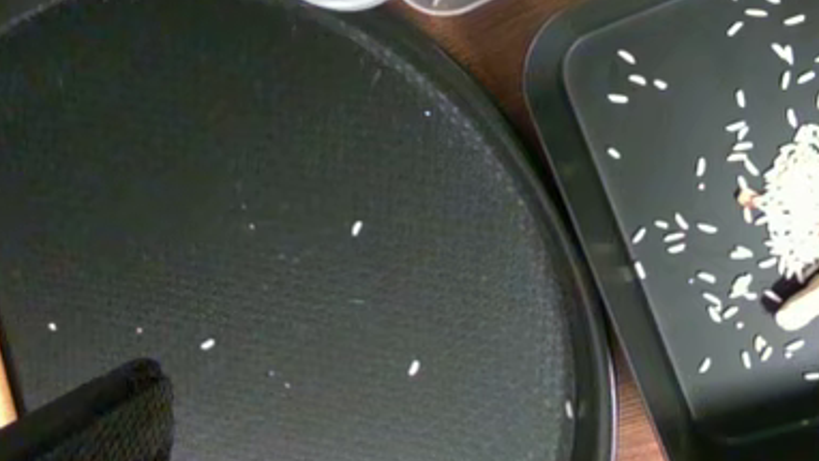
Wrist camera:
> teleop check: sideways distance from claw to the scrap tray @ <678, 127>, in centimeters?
Right: 6.4cm
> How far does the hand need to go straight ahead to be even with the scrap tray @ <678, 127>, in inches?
Around 6.3in
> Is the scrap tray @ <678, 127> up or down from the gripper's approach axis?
Down
